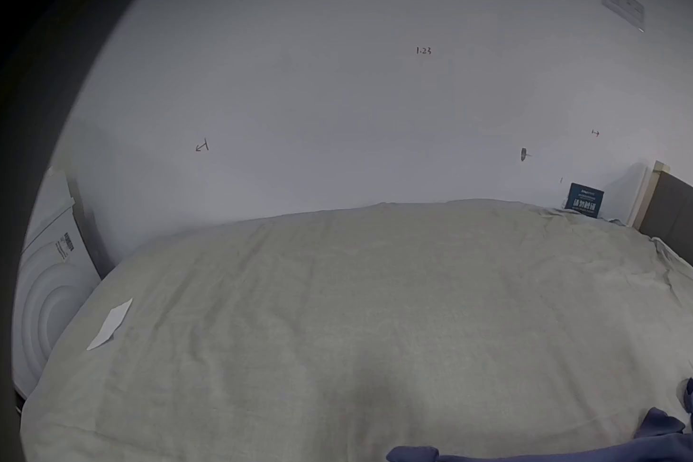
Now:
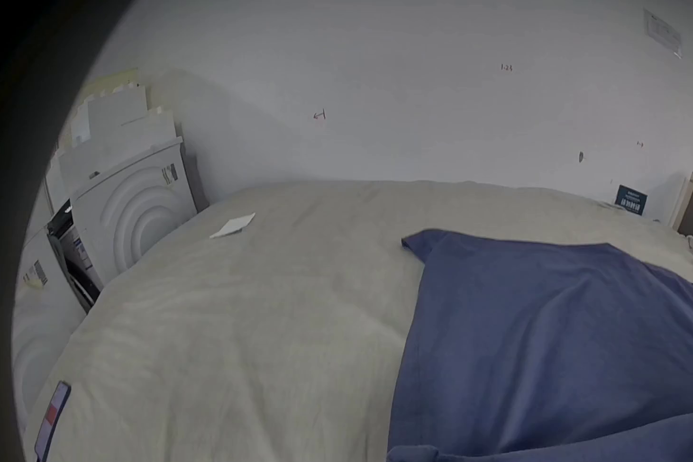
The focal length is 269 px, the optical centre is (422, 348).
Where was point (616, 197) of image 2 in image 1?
[568, 198]
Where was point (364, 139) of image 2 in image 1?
[253, 169]
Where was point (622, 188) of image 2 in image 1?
[574, 187]
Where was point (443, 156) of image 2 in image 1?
[349, 176]
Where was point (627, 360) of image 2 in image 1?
out of view
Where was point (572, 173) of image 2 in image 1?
[513, 176]
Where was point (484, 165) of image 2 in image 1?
[401, 180]
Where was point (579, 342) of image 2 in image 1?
out of view
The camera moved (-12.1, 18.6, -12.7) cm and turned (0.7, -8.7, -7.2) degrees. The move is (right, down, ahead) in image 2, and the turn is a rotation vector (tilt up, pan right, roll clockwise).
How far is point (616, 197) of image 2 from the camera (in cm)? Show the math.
Match in image 1: (568, 198)
Lens distortion: too large to triangulate
Depth ≈ 82.6 cm
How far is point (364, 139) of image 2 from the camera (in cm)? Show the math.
Match in image 1: (253, 169)
Lens distortion: too large to triangulate
Depth ≈ 75.4 cm
